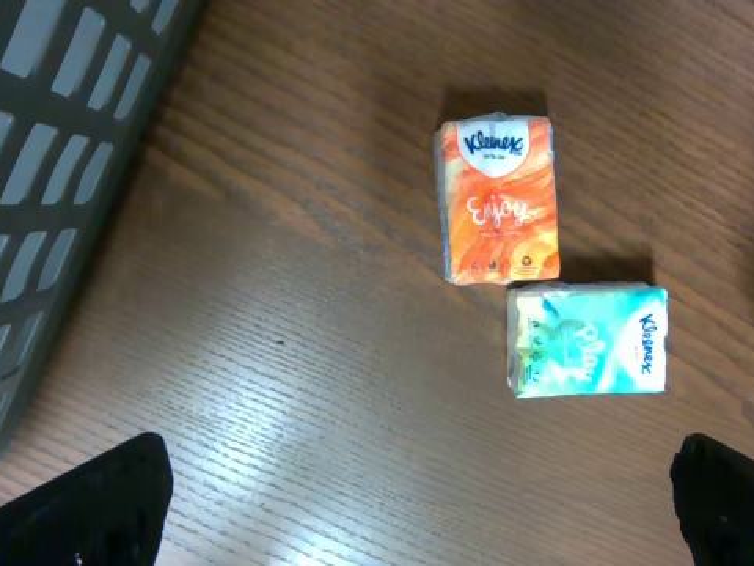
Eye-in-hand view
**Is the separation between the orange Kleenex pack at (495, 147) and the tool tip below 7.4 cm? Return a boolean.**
False

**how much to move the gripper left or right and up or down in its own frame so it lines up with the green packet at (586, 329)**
7.9 cm to the right / 5.1 cm down.

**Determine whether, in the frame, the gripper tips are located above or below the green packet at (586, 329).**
Below.

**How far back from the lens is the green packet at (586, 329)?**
23.7 cm.

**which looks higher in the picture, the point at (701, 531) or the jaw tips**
The jaw tips.

